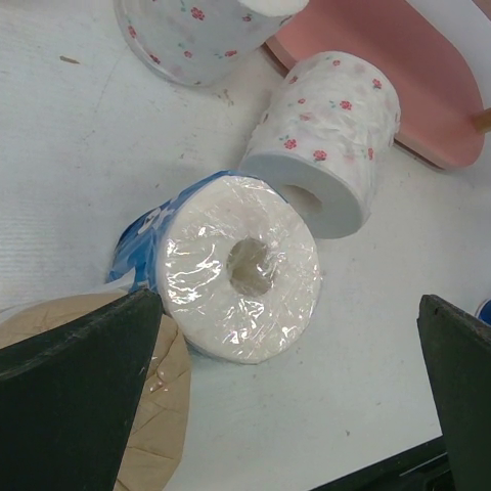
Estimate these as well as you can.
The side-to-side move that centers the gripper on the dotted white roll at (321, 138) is 1.7 cm right.
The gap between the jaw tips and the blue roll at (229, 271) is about 10.6 cm.
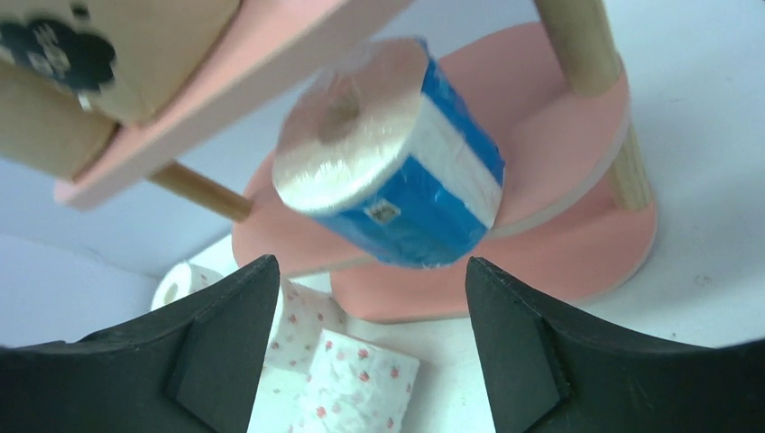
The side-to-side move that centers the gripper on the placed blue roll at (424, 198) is 2.5 cm right.
